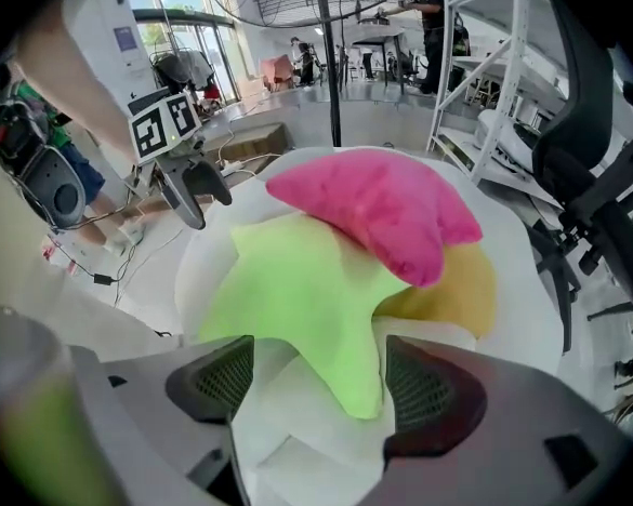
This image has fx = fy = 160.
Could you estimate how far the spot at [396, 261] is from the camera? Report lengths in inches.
5.0in.
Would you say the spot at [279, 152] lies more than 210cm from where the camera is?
No.
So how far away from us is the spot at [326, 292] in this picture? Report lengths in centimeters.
18.7cm.
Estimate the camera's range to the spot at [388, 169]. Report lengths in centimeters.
16.8cm.
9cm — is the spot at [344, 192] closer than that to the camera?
No.
